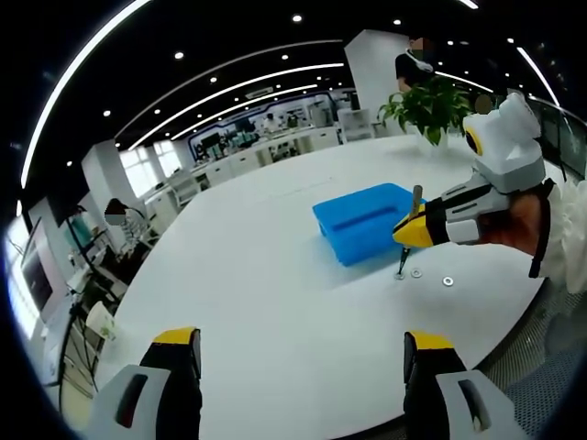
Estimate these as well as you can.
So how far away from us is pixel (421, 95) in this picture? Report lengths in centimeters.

44.3

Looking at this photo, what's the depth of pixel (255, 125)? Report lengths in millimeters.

4752

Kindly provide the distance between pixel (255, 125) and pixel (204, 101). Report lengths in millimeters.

1736

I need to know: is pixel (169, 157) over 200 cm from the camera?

yep

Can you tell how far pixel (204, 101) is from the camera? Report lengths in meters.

3.362

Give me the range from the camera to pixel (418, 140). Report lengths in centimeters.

61.0

